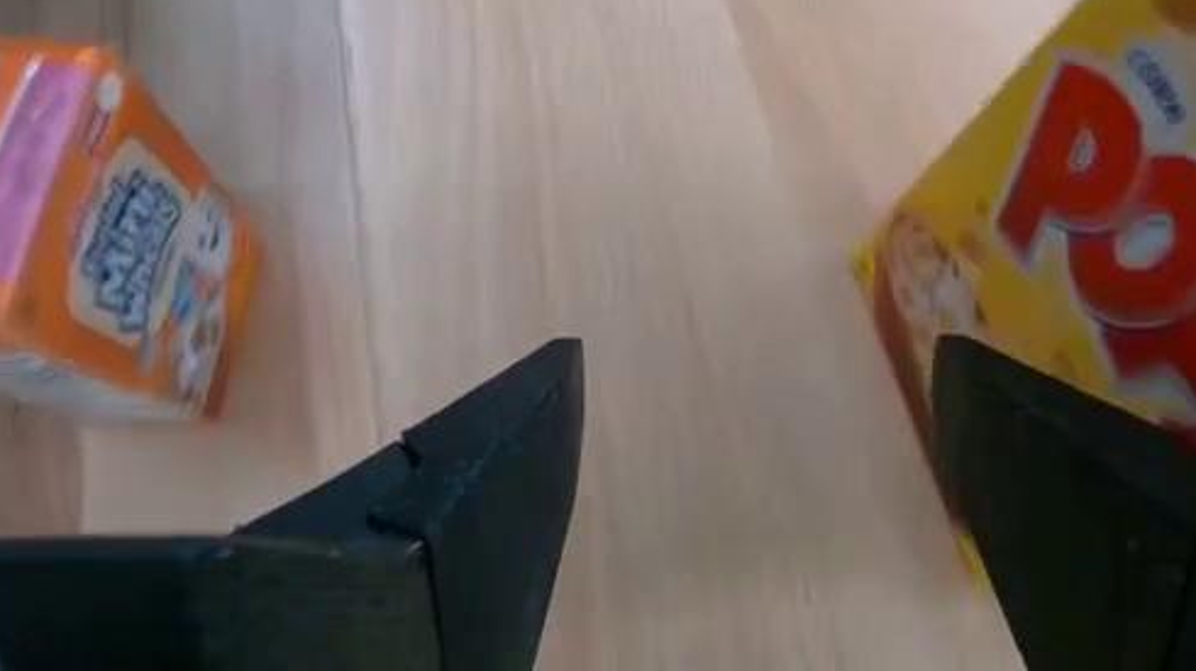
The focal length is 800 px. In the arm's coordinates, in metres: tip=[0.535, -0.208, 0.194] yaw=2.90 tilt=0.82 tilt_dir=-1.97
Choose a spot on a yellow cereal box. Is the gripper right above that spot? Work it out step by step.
Yellow cereal box: at (1175, 228)
Going straight down, the gripper lands at: (709, 440)
Offset right in the image ≈ 0.043 m
Offset up in the image ≈ 0.012 m
Image right, in the arm's axes = (cos(yaw), sin(yaw)) = (cos(2.90), sin(2.90)) = (-0.971, 0.239)
Image up, in the arm's axes = (-sin(yaw), cos(yaw)) = (-0.239, -0.971)
Move = offset right × image right + offset up × image up = 0.043 × (-0.971, 0.239) + 0.012 × (-0.239, -0.971) = (-0.045, -0.001) m
Target = tip + move = (0.535, -0.208) + (-0.045, -0.001) = (0.490, -0.209) m
Distance to move = √((-0.045)² + (-0.001)²) = 0.045 m
Lined up (within 0.02 m)? 0.045 ≥ 0.02, so no
